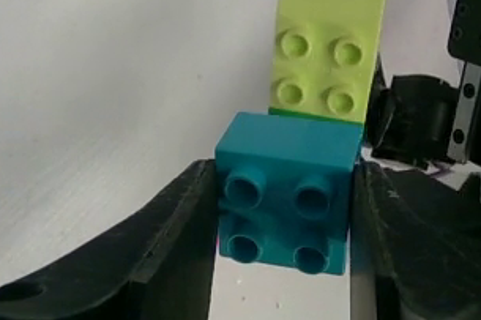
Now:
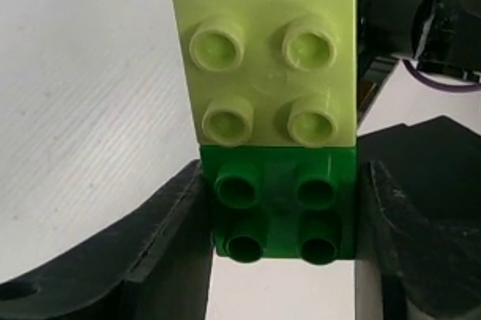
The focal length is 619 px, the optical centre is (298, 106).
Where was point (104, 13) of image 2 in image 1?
[96, 73]
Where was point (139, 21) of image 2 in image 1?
[125, 84]
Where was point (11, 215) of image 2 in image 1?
out of view
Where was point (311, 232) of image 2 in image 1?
moved
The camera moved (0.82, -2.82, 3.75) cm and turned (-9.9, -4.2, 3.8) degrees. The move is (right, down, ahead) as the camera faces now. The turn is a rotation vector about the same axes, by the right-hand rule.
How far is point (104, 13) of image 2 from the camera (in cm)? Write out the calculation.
In image 1: (96, 73)
Lens distortion: small
With the camera's turn undone = (96, 73) rotated by (9.9, 4.2, -3.8) degrees = (136, -22)
Parallax in y = -22 − 13 = -35 px
Pixels from centre = -22 − 106 = -128 px
Depth = (focal length × move down − pixels from centre × move ahead) / parallax = (619 × (-2.82) − (-128) × 3.75) / (-35) = (-1745.58 − (-480)) / (-35) = -1265.58 / (-35) = 36.2 cm
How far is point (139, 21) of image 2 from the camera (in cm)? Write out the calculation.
In image 1: (125, 84)
Lens distortion: small
With the camera's turn undone = (125, 84) rotated by (9.9, 4.2, -3.8) degrees = (166, -13)
Parallax in y = -13 − 21 = -34 px
Pixels from centre = -13 − 106 = -119 px
Depth = (focal length × move down − pixels from centre × move ahead) / parallax = (619 × (-2.82) − (-119) × 3.75) / (-34) = (-1745.58 − (-446.25)) / (-34) = -1299.33 / (-34) = 38.2 cm
